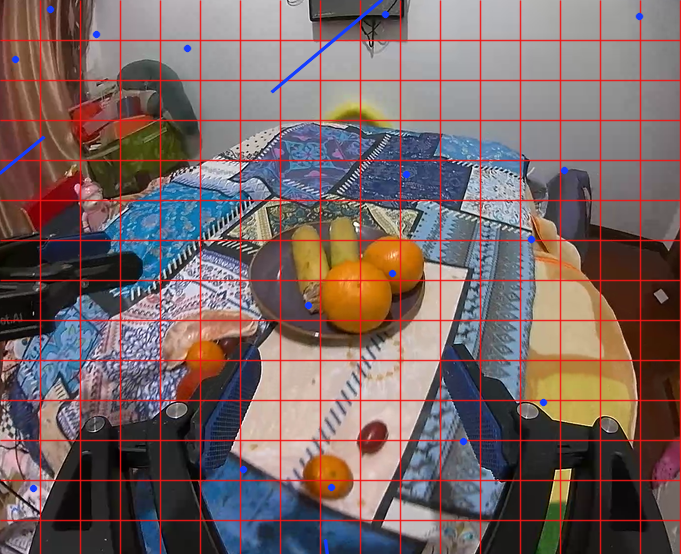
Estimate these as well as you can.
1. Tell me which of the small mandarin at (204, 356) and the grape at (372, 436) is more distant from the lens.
The small mandarin
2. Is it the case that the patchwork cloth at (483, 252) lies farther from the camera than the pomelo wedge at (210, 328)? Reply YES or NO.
YES
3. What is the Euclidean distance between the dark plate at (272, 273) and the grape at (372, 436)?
Approx. 21.2 cm
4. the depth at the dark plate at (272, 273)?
Approx. 34.8 cm
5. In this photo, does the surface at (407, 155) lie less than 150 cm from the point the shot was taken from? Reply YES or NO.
YES
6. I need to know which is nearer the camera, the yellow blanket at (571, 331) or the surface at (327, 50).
The yellow blanket at (571, 331)
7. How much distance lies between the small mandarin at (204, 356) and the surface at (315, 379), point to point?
Approx. 10.0 cm
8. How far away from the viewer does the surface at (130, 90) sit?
Approx. 114.5 cm
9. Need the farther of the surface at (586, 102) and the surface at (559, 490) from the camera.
The surface at (586, 102)
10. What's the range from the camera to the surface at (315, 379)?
Approx. 25.8 cm
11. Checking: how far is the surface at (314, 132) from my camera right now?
Approx. 63.9 cm
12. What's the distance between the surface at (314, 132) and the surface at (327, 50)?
Approx. 81.5 cm
